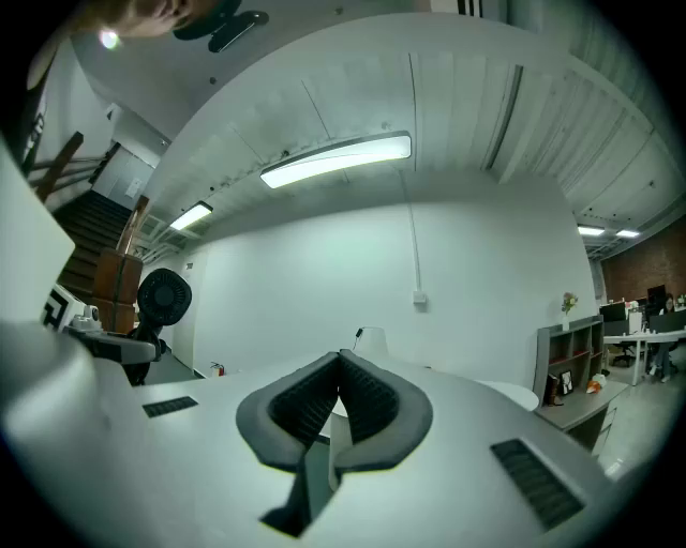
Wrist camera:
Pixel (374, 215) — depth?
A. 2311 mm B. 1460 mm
B.

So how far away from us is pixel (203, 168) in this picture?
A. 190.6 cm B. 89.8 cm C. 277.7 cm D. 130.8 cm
D.

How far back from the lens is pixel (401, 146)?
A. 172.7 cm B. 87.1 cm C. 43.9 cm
B.

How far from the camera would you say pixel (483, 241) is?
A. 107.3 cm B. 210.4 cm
A.

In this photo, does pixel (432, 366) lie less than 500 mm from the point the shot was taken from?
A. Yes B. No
B.

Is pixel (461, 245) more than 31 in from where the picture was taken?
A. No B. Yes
B.

